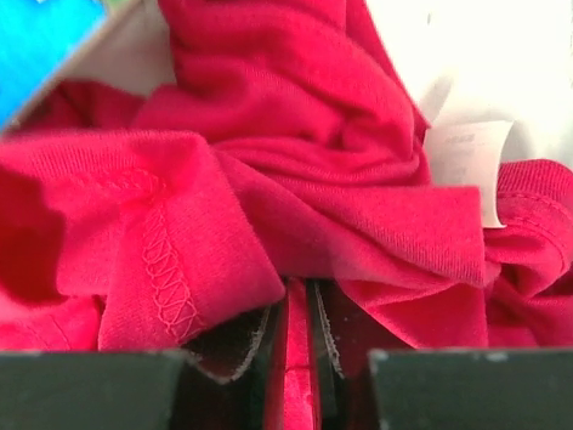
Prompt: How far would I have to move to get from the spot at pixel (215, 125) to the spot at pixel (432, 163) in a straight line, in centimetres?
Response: ~6.5 centimetres

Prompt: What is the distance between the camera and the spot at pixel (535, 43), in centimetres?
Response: ~13.6 centimetres

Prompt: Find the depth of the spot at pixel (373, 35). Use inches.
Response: ~4.8 inches

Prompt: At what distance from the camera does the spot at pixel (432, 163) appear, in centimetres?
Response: ~13.6 centimetres

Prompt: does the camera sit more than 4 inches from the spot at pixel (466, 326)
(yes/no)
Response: yes

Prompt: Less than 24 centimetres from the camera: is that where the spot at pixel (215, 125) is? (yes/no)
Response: yes

